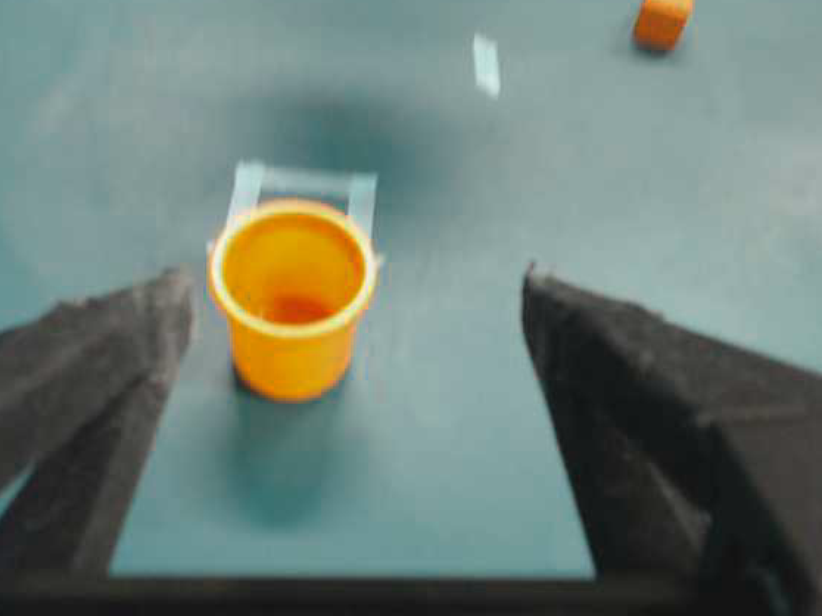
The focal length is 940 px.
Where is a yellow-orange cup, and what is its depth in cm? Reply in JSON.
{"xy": [290, 266], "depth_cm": 36.3}
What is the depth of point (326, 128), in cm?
45.8
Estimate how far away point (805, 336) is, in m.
0.402
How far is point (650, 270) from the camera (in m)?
0.419
